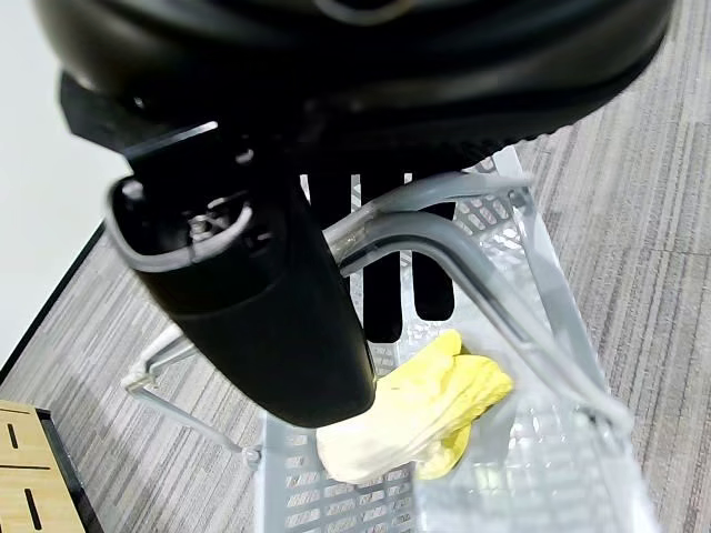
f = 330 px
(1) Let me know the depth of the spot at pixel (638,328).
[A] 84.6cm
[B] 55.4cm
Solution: [B] 55.4cm
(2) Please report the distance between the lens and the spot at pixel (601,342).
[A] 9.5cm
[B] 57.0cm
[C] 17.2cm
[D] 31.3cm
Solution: [B] 57.0cm
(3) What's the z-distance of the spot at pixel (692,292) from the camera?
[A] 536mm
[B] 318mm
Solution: [A] 536mm
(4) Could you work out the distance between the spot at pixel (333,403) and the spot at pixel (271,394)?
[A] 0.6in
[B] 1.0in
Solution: [A] 0.6in
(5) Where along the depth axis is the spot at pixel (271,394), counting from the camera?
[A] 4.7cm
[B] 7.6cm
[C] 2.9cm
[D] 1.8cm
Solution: [B] 7.6cm
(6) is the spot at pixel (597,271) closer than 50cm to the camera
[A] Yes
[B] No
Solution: [B] No
